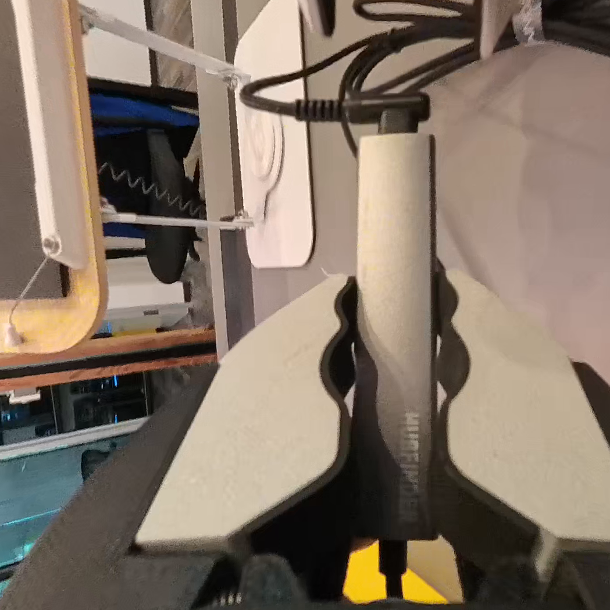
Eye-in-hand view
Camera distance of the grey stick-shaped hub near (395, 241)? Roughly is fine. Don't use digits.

One hundred twenty millimetres

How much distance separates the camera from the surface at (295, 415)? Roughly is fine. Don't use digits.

Eighty-two millimetres

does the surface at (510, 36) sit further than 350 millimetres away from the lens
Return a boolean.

False

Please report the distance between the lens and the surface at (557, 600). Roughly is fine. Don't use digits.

Fifty-six millimetres

